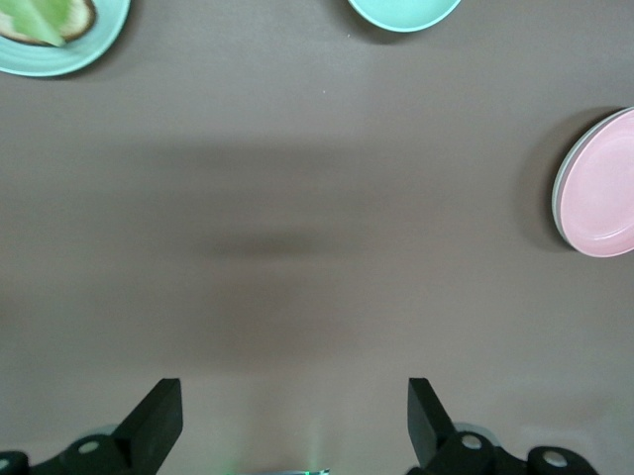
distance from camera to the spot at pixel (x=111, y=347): 19.7in
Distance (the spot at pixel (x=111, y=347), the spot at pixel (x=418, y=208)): 17.3in
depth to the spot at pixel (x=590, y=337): 24.5in
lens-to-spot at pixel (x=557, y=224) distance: 19.9in
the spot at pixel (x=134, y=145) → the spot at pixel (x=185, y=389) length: 13.4in
